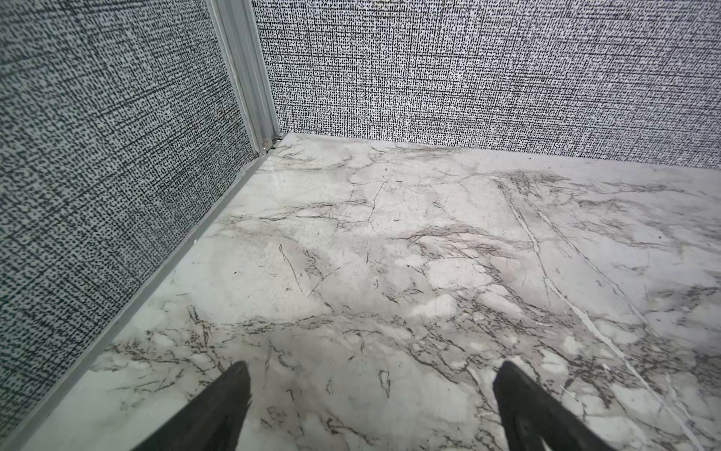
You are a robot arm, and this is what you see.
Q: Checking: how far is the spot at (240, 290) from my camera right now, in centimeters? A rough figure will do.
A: Measured from the camera, the spot at (240, 290) is 22 centimeters away.
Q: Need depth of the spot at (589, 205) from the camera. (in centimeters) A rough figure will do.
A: The depth of the spot at (589, 205) is 31 centimeters.
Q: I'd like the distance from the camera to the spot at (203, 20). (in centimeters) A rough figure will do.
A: The distance between the lens and the spot at (203, 20) is 34 centimeters.
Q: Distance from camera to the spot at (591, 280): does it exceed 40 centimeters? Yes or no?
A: No.
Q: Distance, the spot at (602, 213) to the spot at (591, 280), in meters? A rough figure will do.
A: The straight-line distance between the spot at (602, 213) and the spot at (591, 280) is 0.11 meters.
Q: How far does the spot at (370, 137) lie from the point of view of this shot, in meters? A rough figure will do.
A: The spot at (370, 137) lies at roughly 0.46 meters from the camera.
